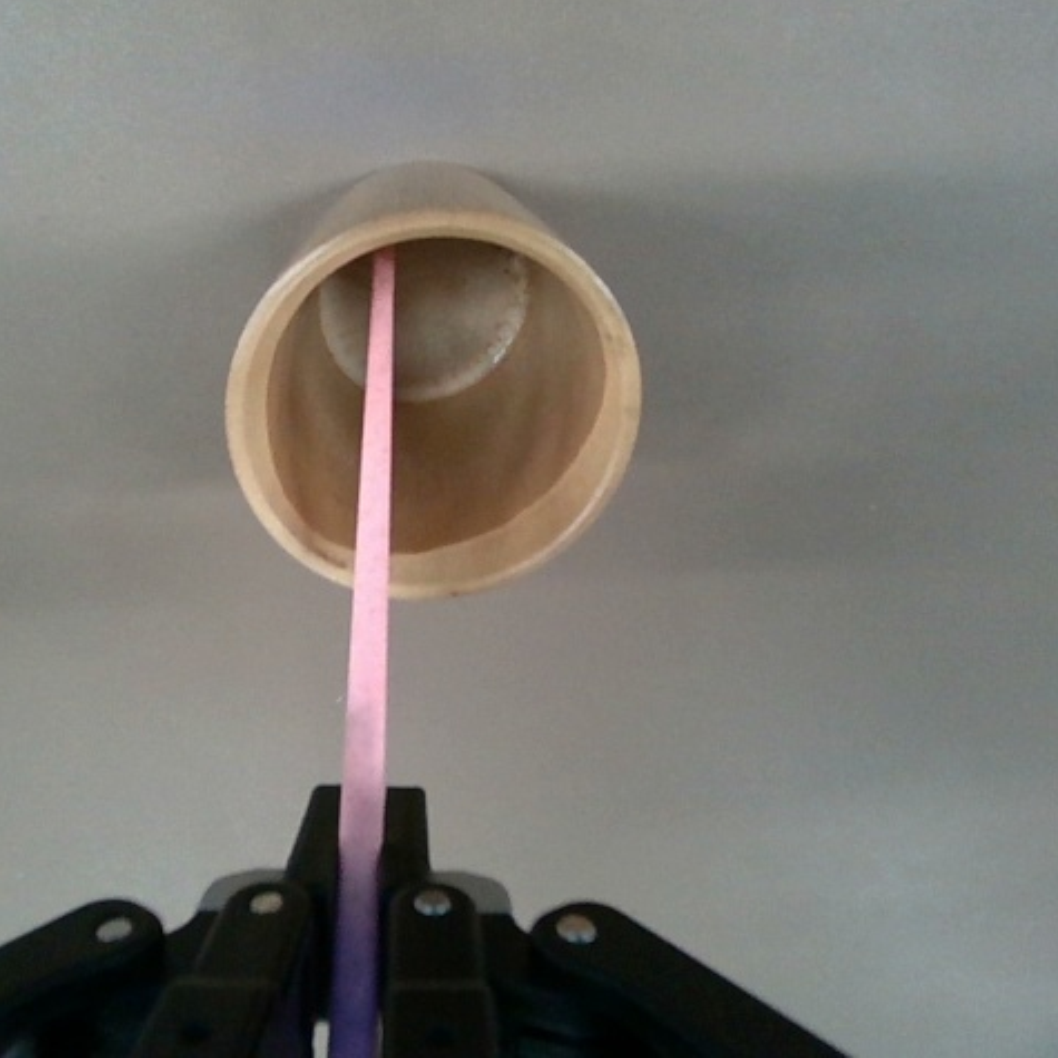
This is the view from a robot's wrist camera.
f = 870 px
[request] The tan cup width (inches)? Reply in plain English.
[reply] The tan cup is roughly 3.1 in across.
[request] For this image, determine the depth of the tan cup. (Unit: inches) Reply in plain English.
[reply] Along the camera's viewing axis, the tan cup is 10.7 in out.
